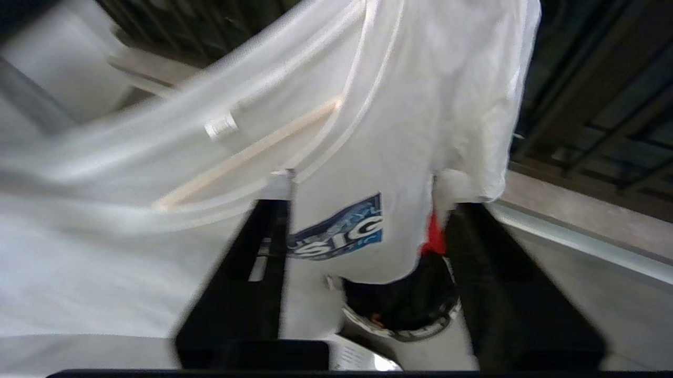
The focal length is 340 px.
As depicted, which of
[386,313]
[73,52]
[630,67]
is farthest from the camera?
[73,52]

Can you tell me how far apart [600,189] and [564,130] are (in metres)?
0.22

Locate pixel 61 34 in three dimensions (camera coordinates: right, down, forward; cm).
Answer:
(-98.9, -55.1, 121.3)

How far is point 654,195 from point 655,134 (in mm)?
226

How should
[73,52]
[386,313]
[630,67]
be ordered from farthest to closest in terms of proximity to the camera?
[73,52] > [386,313] > [630,67]

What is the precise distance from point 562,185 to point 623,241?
0.646 feet

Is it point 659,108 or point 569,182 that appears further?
point 569,182

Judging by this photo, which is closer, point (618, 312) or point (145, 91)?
point (618, 312)

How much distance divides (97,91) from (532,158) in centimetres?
164.8

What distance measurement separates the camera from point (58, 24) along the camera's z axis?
1192mm

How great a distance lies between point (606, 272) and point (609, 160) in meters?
0.46

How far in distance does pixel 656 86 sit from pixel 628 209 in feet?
1.34

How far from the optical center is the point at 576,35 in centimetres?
56.7

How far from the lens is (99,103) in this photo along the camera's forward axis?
1.45 meters

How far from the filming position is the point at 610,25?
0.52 meters

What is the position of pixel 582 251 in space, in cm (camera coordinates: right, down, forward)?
(77.6, 19.9, 105.0)

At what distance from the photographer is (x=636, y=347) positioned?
3.218 ft

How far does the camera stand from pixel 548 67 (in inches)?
25.47

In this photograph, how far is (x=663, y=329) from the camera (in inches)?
38.52

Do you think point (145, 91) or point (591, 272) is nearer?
point (591, 272)

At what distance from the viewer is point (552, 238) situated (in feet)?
3.54

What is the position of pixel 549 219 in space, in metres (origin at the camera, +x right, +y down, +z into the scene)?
(0.584, 0.087, 0.916)

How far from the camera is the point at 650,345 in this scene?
97.6 centimetres
